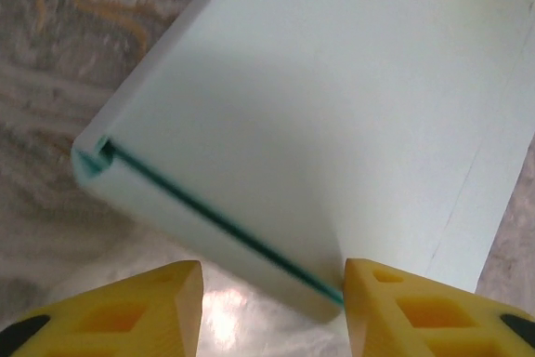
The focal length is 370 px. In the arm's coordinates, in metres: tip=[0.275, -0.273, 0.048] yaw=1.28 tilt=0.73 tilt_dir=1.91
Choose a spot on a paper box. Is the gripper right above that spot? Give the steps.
Paper box: at (354, 87)
Going straight down, the gripper lands at: (271, 281)
Gap right in the picture ≈ 0.019 m
Gap up in the picture ≈ 0.048 m
Picture right, in the arm's axes = (cos(yaw), sin(yaw)) = (cos(1.28), sin(1.28)) = (0.287, 0.958)
Picture up, in the arm's axes = (-sin(yaw), cos(yaw)) = (-0.958, 0.287)
Move = gap right · picture right + gap up · picture up = 0.019 · (0.287, 0.958) + 0.048 · (-0.958, 0.287) = (-0.041, 0.032) m
Target = tip + move = (0.275, -0.273) + (-0.041, 0.032) = (0.234, -0.241) m
Distance to move = √((-0.041)² + 0.032²) = 0.052 m
Lined up (within 0.02 m)? 0.052 ≥ 0.02, so no
